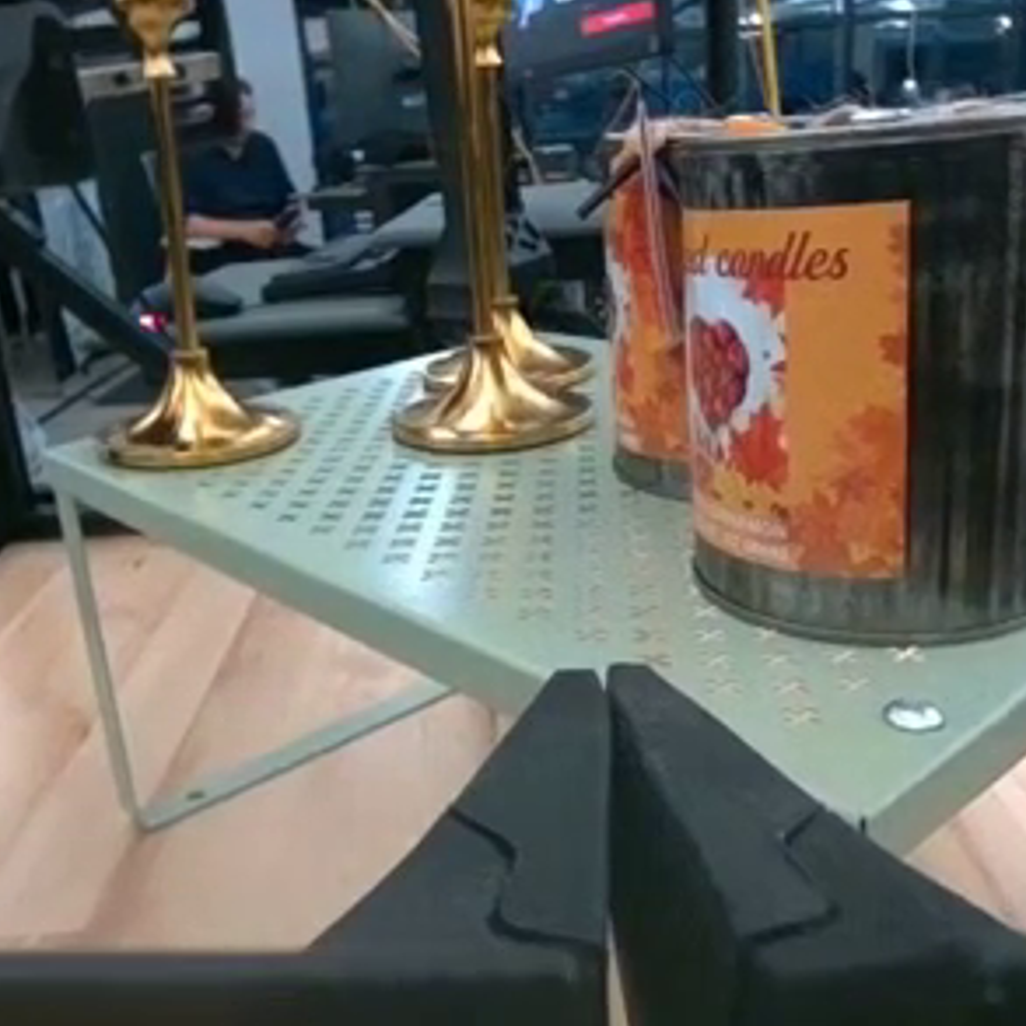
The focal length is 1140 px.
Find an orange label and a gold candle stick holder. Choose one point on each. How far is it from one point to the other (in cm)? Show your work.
Orange label: at (796, 271), depth ≈ 17.1 cm
Gold candle stick holder: at (197, 428), depth ≈ 36.5 cm
Gap across the image ≈ 14.2 cm
Depth gap = 36.5 − 17.1 = 19.4 cm
Distance = √(gap across the image² + depth gap²) = √(14.2² + 19.4²) = 24.0 cm
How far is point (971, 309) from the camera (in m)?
0.17
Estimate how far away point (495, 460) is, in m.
0.34
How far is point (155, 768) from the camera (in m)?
0.48
